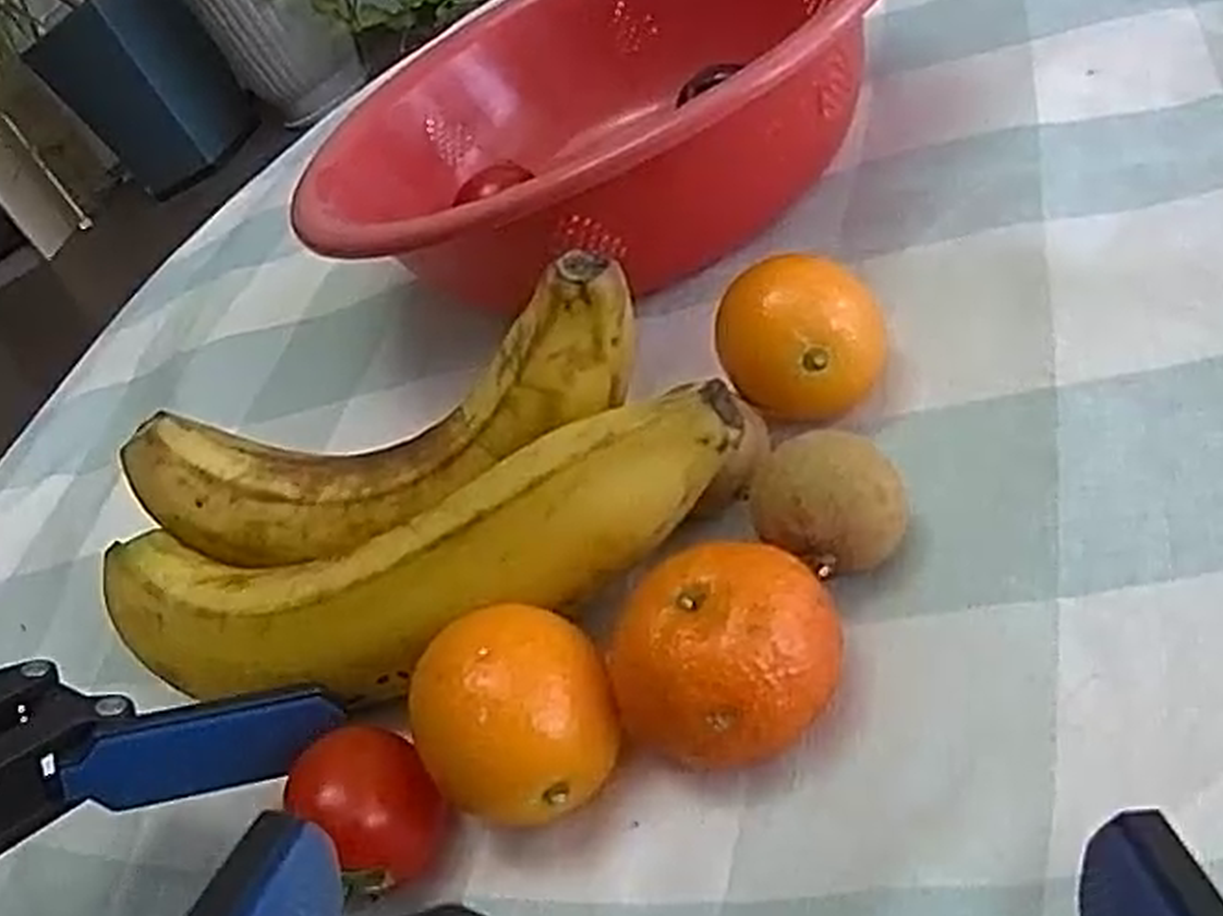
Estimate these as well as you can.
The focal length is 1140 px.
Operator: For someone standing in front of the camera and facing it, is the tomato at pixel (364, 789) to their left or right?
Robot: right
Operator: Reading the image from left to right, which do you come to first, the tomato at pixel (364, 789) or the orange at pixel (723, 656)?
Robot: the tomato
